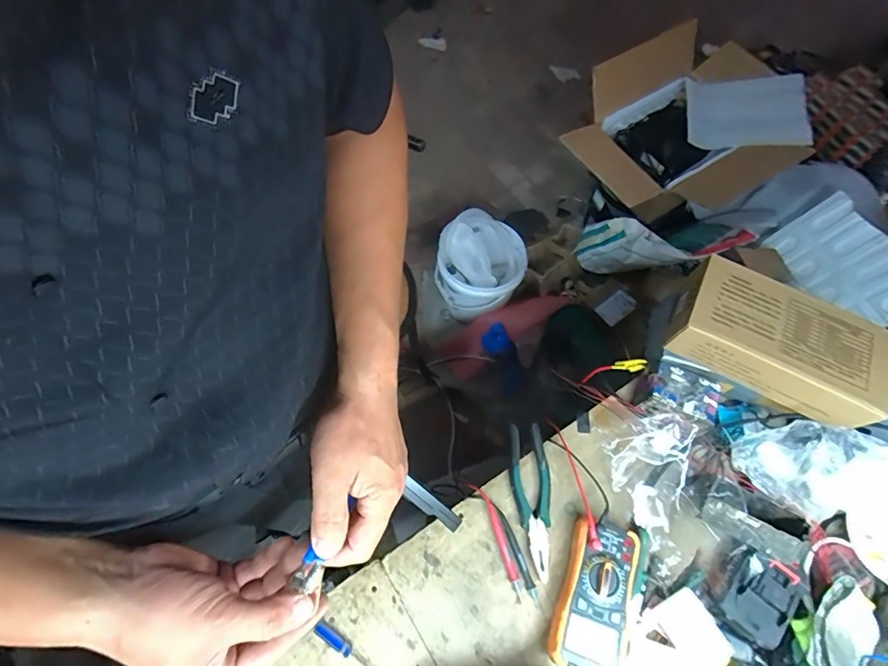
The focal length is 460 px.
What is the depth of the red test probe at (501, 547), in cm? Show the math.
Edges: (484, 494), (520, 601)
Actual span across the line of sight ≈ 15.0 cm
Apparent span = √((520 - 484)² + (601 - 494)²) = 113 px
Depth = focal length · actual span / apparent span = 460 · 15.0 / 113 = 61.1 cm
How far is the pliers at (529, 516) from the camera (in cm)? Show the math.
Edges: (539, 427), (539, 580)
Actual span across the line of sight ≈ 21.0 cm
Apparent span = 580 - 427 = 153 px
Depth = focal length · actual span / apparent span = 460 · 21.0 / 153 = 63.1 cm
